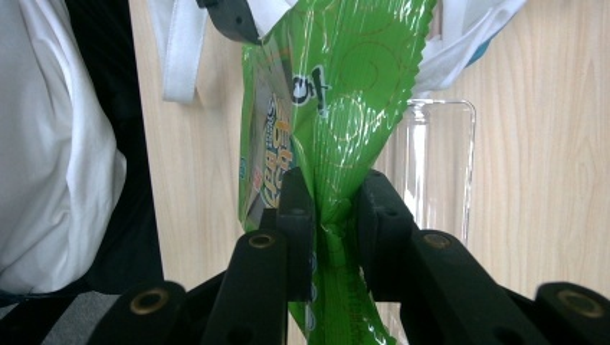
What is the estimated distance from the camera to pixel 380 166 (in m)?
0.31

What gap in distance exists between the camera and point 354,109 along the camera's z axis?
0.277ft

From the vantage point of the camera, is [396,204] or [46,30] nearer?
[396,204]

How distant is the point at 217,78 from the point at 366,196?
0.25m

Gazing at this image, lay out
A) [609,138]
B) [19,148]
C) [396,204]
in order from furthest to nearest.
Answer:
[609,138]
[19,148]
[396,204]

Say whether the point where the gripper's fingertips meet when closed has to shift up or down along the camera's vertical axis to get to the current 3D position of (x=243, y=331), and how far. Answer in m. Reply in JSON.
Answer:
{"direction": "down", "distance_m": 0.018}

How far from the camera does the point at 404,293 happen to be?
0.248 feet

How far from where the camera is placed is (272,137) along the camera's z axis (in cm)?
14.0

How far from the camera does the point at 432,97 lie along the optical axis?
0.30m

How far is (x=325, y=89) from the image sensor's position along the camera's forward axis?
84 mm

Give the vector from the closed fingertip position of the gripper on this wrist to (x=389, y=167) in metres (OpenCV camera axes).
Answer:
(0.074, -0.011, 0.194)

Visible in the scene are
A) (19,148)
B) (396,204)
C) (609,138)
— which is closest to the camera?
(396,204)

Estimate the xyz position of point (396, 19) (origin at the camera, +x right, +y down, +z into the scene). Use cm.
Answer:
(2.3, -3.9, 7.9)

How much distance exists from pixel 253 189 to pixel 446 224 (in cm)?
22.7

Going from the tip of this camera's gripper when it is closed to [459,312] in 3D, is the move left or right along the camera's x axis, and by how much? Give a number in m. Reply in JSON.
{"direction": "right", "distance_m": 0.017}

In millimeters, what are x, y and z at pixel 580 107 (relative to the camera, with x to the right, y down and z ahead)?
(269, -63, 302)

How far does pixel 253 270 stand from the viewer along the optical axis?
0.202 feet

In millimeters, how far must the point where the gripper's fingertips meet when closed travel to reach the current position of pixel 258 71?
85

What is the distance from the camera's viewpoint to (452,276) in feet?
0.20

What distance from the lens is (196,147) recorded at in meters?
0.30

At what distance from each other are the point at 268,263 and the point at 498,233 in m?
0.33

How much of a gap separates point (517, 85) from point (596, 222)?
16.7cm

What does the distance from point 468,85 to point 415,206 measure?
12.7cm

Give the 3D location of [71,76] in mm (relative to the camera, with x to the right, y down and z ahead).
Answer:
(-223, -91, 296)

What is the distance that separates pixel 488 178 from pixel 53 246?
0.47 meters

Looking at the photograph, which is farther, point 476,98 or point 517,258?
point 517,258
